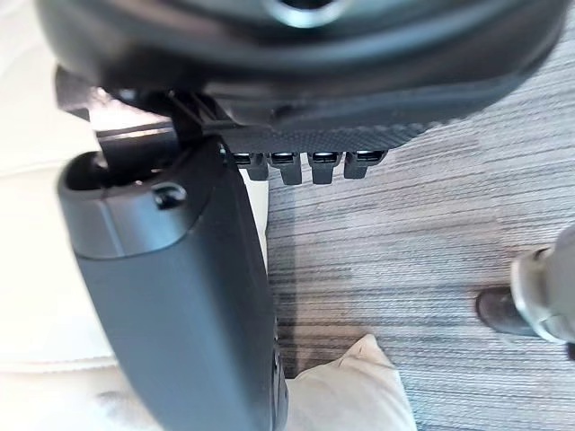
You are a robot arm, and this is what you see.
how much further is pixel (306, 248) than pixel (229, 283) from the cam
Measure in mm. Digits only.
Answer: 490
Answer this for the image: pixel (563, 45) closer to the camera than pixel (6, 323)?
Answer: no
What's the camera's distance to pixel (52, 377) (mm)? Digits only.
Answer: 204
